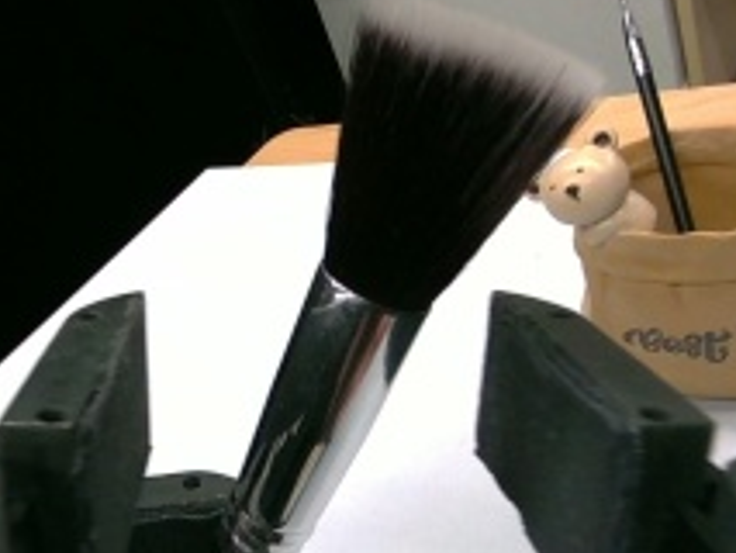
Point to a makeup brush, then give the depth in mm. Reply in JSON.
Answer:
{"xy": [416, 164], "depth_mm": 84}

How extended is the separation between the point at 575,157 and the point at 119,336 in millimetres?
205

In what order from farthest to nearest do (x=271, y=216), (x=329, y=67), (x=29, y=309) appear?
1. (x=329, y=67)
2. (x=29, y=309)
3. (x=271, y=216)

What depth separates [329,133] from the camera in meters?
0.672

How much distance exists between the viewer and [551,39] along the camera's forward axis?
156.8 cm

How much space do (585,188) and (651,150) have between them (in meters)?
0.063

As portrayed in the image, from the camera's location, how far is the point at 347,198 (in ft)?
0.295

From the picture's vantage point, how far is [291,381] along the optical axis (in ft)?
0.324

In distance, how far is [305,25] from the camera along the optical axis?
1600mm

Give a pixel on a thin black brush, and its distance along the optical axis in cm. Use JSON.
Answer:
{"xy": [651, 98], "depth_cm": 29.8}

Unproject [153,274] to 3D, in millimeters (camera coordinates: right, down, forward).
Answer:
(-160, -1, 544)

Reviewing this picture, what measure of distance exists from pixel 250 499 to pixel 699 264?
195mm

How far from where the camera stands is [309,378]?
3.83 inches

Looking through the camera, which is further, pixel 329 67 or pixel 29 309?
pixel 329 67

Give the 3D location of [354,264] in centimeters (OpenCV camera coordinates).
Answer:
(-0.2, -0.1, 9.3)

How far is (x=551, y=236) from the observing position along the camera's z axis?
40.9 cm

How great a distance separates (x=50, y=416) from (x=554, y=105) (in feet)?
0.193

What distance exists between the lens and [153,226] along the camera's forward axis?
2.032 ft

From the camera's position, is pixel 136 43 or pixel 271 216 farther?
pixel 136 43
